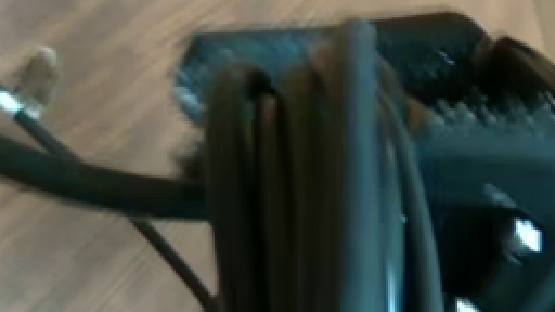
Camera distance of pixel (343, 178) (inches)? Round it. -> The camera is 3 in from pixel (343, 178).
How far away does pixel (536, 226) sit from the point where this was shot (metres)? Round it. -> Pixel (536, 226) sits about 0.13 m away.
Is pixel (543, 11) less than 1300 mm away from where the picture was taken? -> yes
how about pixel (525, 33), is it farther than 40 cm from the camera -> yes
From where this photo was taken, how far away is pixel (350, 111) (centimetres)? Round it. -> Estimated at 7 cm.
